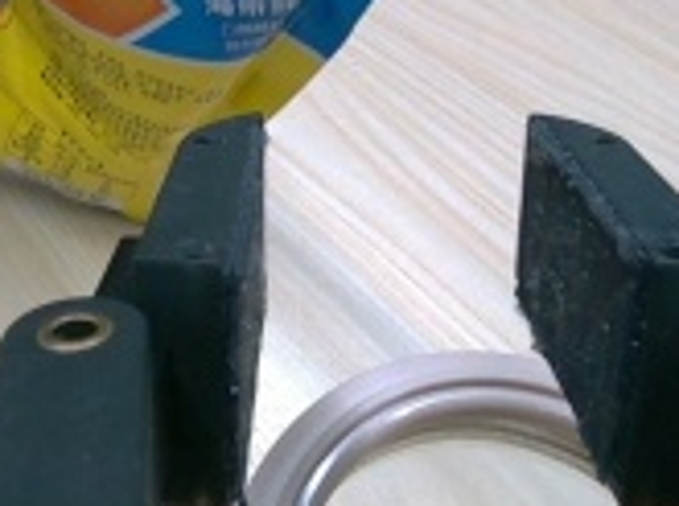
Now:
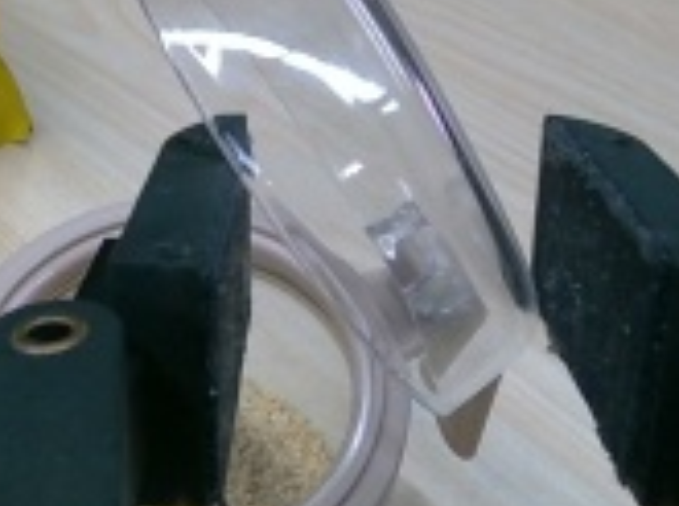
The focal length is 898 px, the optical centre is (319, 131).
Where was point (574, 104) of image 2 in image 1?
out of view
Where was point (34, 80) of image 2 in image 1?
hidden
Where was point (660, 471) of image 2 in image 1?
on the gripper
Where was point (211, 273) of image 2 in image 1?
on the gripper
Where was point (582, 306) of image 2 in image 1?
on the gripper
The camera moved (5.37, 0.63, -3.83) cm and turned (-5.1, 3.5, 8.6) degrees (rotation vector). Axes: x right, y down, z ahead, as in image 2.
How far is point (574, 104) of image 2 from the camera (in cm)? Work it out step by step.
Match in image 1: out of view, so can't triangulate
Estimated depth: about 36.2 cm
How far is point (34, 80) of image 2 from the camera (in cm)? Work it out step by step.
Match in image 1: hidden, so can't triangulate
Estimated depth: about 34.4 cm
